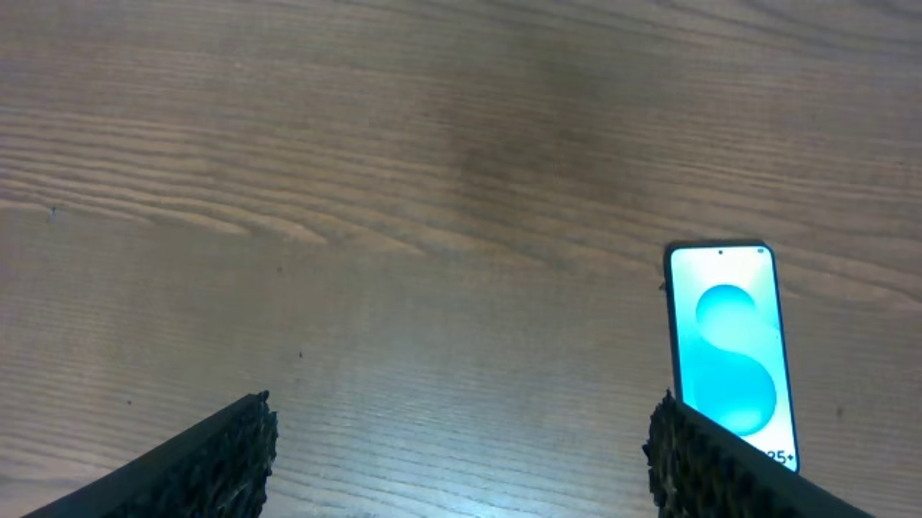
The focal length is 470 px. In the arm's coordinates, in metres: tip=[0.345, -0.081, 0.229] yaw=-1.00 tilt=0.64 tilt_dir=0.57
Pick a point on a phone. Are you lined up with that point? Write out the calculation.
Phone: pixel (731, 376)
Where the gripper would land if lowered vertically: (461, 369)
Gap right in the picture ≈ 0.183 m
Gap up in the picture ≈ -0.001 m
Picture right, in the arm's axes = (cos(yaw), sin(yaw)) = (cos(-1.00), sin(-1.00)) = (0.540, -0.841)
Picture up, in the arm's axes = (-sin(yaw), cos(yaw)) = (0.841, 0.540)
Move = gap right × picture right + gap up × picture up = 0.183 × (0.540, -0.841) + (-0.001) × (0.841, 0.540) = (0.098, -0.154) m
Goal = tip + move = (0.345, -0.081) + (0.098, -0.154) = (0.443, -0.235) m
Distance to move = √(0.098² + (-0.154)²) = 0.183 m
Lined up (within 0.02 m)? 0.183 ≥ 0.02, so no
